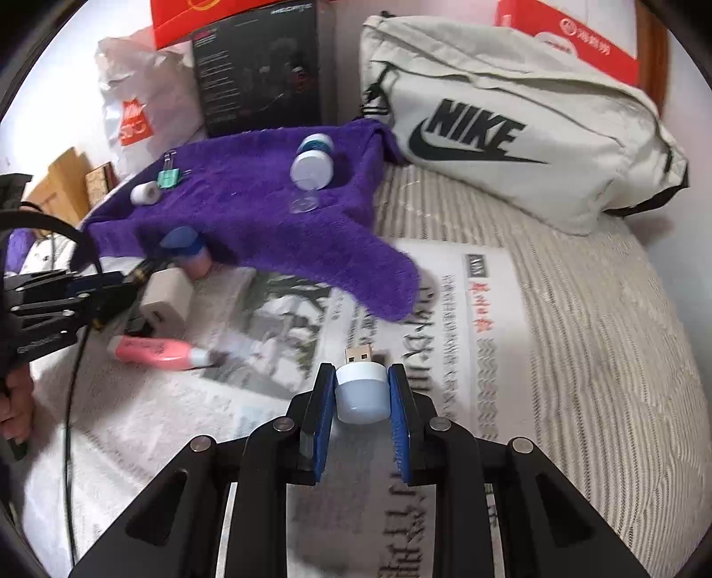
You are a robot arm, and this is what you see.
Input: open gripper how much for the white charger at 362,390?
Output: About 2.1 centimeters
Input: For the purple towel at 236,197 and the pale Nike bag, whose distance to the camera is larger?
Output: The purple towel
